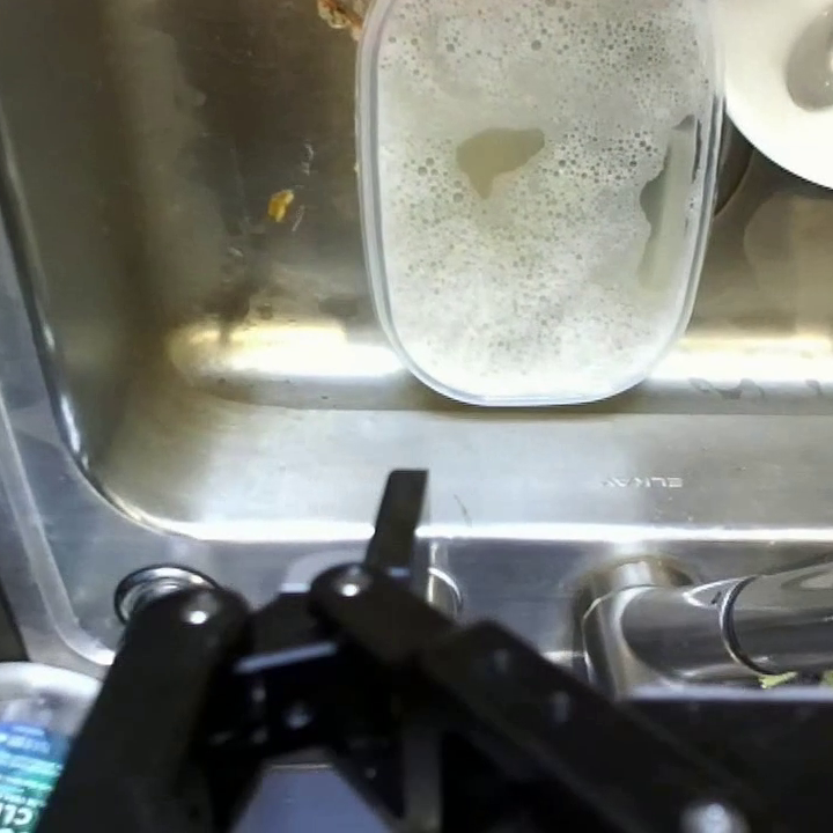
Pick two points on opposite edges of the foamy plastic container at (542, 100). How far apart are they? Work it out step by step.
Real span ≈ 15.4 cm
Edges: (362, 203), (713, 203)
Apparent span = 713 − 362 = 351 px
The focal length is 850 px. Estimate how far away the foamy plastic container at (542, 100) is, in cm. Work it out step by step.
Distance = focal length × real span / apparent span = 850 × 15.4 / 351 = 37.3 cm
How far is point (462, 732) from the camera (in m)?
0.088
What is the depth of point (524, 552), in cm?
37.0
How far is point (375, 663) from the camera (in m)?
0.099
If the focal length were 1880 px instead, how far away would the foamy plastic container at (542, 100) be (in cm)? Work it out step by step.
Distance = focal length × real span / apparent span = 1880 × 15.4 / 351 = 82.5 cm
